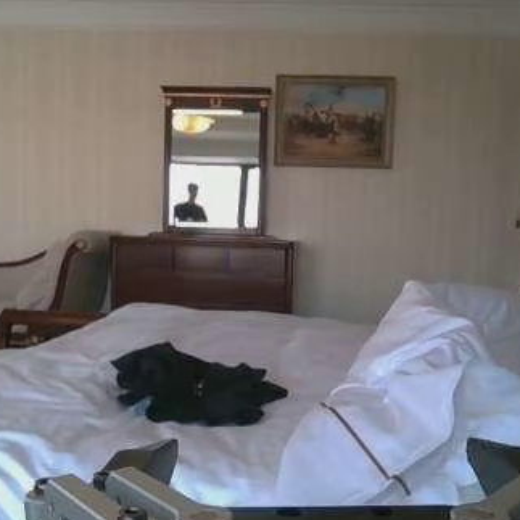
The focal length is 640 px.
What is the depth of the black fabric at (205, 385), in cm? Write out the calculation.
Physical size ≈ 31.7 cm
Edge pixels: (118, 378), (286, 393)
Size in the image = √((286 - 118)² + (393 - 378)²) = 169 px
Depth = focal length × physical size / size in the image = 640 × 31.7 / 169 = 120.0 cm
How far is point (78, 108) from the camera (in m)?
4.28
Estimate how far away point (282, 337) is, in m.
1.84
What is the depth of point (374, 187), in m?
4.26
